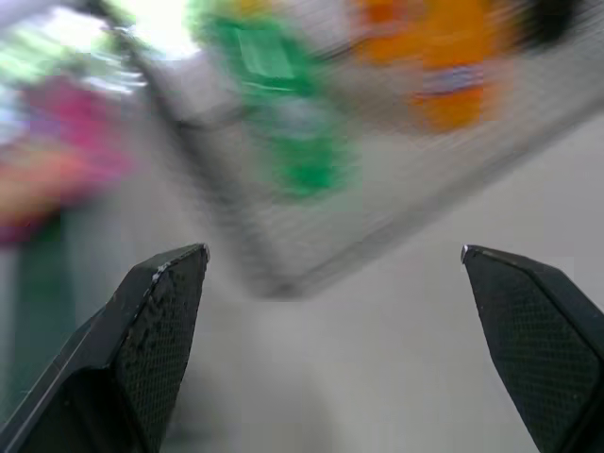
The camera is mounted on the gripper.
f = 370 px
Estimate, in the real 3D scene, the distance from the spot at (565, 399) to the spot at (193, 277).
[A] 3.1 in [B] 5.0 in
[A]
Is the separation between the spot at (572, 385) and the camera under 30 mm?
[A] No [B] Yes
[A]
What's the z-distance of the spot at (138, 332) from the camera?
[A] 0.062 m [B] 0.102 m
[A]
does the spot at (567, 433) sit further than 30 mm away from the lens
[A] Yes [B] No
[A]
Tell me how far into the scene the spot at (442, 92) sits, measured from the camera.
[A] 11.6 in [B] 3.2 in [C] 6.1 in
[A]
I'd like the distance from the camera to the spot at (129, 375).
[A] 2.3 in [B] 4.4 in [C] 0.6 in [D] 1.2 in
[A]
